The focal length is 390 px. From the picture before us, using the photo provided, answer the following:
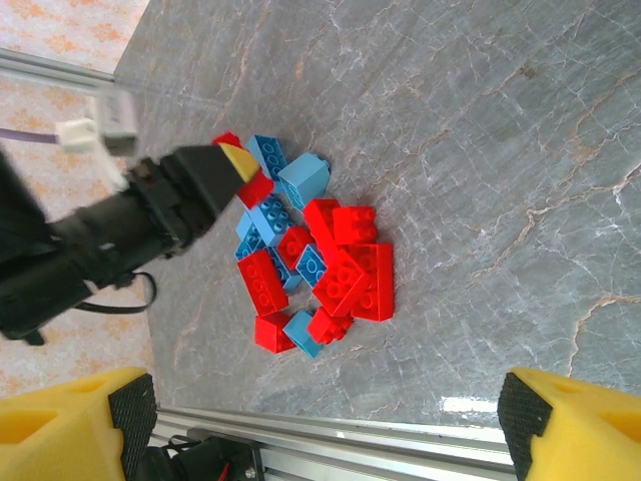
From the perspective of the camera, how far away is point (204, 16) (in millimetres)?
550

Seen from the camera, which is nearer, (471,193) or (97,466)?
(97,466)

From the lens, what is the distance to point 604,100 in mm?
225

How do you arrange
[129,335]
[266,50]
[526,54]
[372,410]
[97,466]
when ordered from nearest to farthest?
[97,466] < [526,54] < [372,410] < [266,50] < [129,335]

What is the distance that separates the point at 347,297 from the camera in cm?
31.8

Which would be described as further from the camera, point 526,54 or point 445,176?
point 445,176

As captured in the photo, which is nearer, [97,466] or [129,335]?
[97,466]

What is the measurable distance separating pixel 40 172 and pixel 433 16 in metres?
0.803

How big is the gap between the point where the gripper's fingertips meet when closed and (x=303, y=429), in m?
0.387

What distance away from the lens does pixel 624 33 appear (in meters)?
0.217

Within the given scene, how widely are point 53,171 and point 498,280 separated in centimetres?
86.1

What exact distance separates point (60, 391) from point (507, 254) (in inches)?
10.32

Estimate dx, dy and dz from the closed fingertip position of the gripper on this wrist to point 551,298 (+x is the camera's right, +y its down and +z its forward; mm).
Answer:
(145, 4, 156)

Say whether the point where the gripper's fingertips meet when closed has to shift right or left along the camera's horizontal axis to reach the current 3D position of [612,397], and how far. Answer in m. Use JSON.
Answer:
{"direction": "right", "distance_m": 0.054}

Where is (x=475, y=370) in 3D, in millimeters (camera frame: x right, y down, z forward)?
(111, 98, 288)

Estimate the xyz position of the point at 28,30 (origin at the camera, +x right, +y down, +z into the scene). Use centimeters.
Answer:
(-55.3, -38.6, 72.6)

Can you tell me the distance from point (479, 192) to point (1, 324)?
31.5 centimetres

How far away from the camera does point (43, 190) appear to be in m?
0.768

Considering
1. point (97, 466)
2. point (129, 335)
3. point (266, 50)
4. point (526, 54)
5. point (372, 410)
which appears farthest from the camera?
point (129, 335)

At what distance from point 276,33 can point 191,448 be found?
0.541m

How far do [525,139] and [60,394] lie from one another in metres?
0.275

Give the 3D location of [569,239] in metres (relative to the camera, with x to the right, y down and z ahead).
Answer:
(0.151, 0.002, 0.240)

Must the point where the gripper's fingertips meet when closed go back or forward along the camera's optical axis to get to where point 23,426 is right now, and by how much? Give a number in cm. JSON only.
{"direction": "back", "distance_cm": 2.3}

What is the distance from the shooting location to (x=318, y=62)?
15.36 inches

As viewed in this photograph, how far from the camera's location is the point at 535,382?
80 millimetres

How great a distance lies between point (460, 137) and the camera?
0.288 meters

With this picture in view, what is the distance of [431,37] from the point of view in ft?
0.990
